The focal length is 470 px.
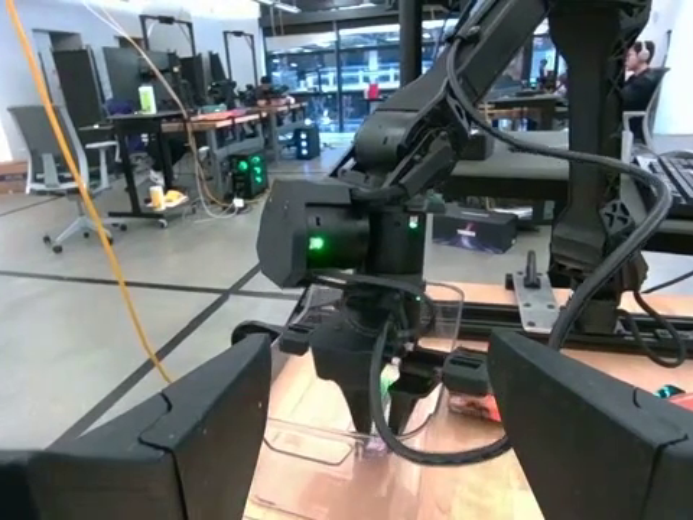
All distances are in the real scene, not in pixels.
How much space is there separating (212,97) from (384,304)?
16.077 feet

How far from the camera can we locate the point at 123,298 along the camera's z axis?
2.700 meters

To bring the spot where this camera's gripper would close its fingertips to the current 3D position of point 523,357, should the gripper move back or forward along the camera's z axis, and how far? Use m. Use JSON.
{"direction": "back", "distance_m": 0.019}

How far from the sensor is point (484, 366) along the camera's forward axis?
33.7cm

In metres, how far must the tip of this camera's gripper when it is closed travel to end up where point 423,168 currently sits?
0.236

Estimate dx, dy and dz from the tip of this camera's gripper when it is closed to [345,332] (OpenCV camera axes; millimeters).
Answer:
(-8, 33, 231)

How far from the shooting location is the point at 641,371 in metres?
0.513

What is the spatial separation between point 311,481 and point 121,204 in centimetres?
441.3

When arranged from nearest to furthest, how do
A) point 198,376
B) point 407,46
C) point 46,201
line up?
1. point 198,376
2. point 407,46
3. point 46,201

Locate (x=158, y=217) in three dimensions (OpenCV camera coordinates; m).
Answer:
(-1.655, -0.373, 4.050)

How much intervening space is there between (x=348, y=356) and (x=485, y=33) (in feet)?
0.840

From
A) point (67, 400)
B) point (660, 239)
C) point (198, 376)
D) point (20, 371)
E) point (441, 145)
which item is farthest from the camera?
point (20, 371)

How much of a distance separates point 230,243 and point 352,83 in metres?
2.864

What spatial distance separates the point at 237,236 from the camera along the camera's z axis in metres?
3.669

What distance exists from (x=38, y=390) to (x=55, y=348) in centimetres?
34.7

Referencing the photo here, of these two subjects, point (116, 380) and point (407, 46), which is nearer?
point (407, 46)

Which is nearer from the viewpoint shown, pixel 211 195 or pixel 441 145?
pixel 441 145

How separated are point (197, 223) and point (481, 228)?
237.1 cm

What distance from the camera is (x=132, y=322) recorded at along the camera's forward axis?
243.3 cm

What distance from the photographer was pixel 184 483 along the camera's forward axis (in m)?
0.060

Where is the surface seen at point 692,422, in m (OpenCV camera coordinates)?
(0.047, 0.022, 0.064)

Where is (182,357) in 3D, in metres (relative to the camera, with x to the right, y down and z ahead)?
(-0.746, 0.443, 2.097)

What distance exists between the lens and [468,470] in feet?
1.306

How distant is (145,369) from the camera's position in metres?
2.013

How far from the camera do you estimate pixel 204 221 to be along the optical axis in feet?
13.374

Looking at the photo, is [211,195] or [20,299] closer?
[20,299]

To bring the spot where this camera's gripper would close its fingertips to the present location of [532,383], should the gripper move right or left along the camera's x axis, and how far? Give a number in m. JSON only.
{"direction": "right", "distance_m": 0.027}
